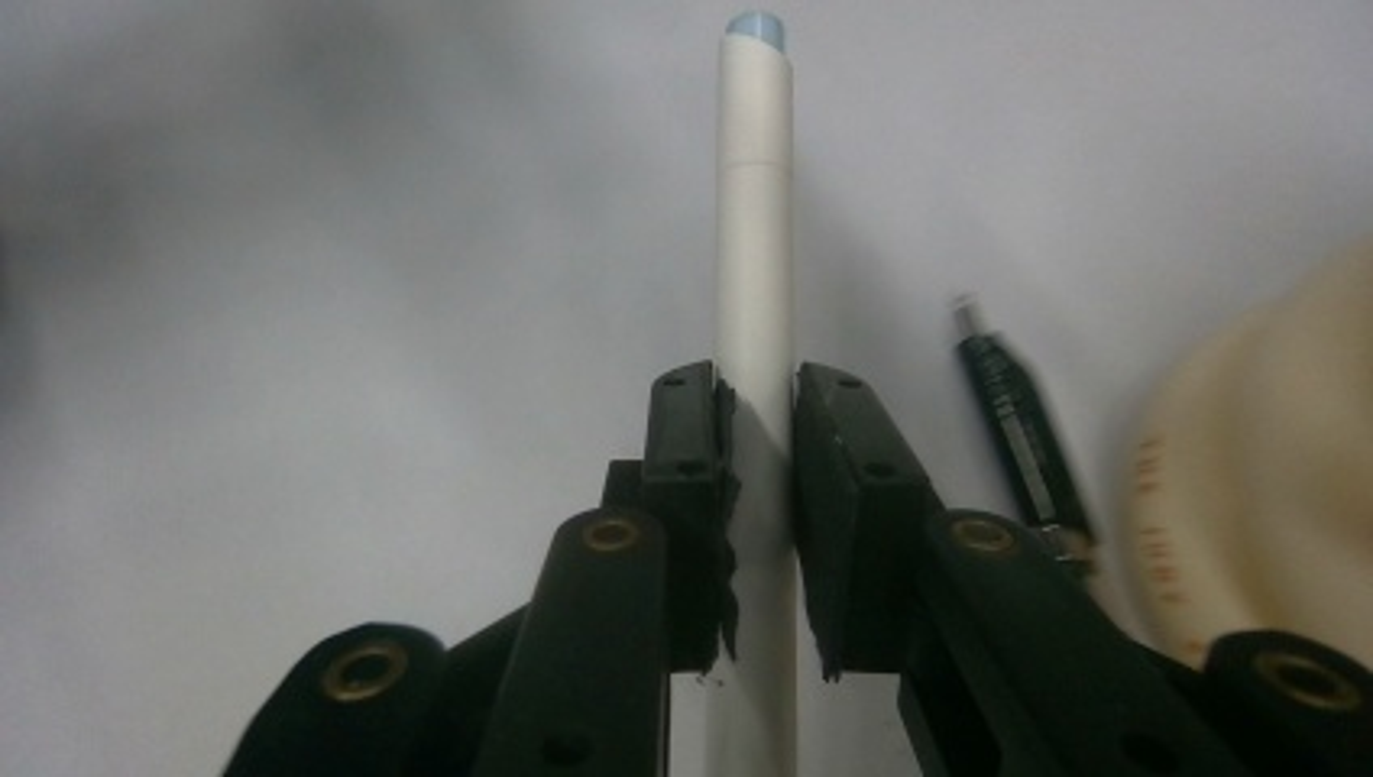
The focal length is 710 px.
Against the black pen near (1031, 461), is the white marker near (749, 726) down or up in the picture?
Down.
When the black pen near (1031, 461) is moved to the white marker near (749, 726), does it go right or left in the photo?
Left.
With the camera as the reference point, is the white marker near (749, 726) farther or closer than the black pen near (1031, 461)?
Closer.
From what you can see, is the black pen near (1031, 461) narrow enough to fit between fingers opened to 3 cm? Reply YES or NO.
YES.
